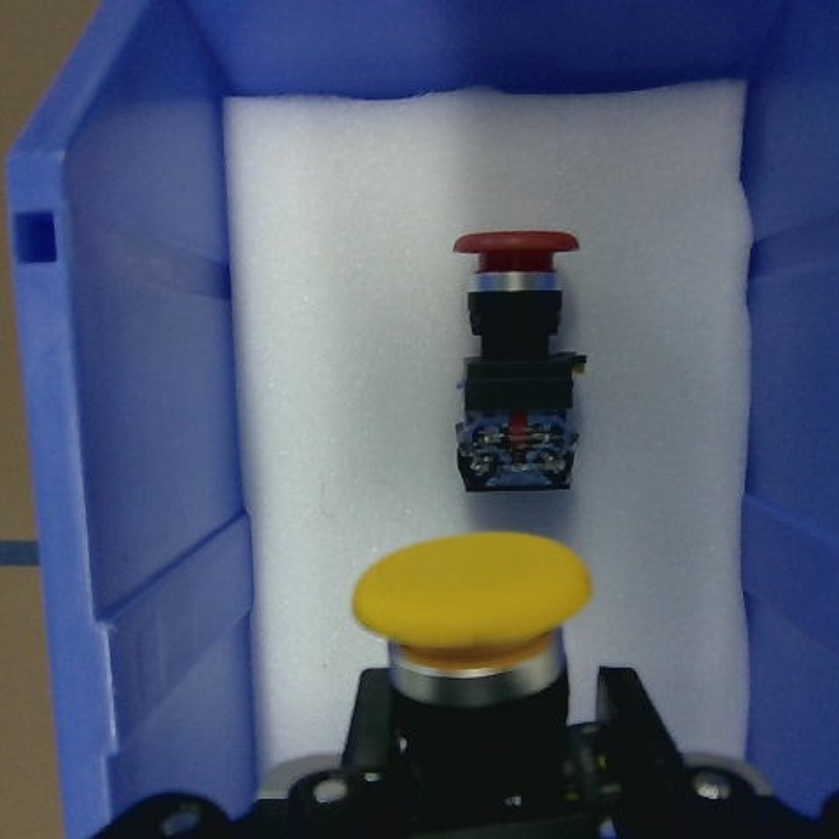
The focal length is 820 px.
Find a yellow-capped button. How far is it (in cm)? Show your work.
Location: (471, 593)
Endpoints: (355, 593), (589, 593)
Span in pixels = 589 - 355 = 234 px
Actual span ~ 4.3 cm
Depth = focal length * actual span / span in pixels = 820 * 4.3 / 234 = 15.1 cm
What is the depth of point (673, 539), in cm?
27.2
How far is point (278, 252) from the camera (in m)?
0.261
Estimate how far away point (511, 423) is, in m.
0.242
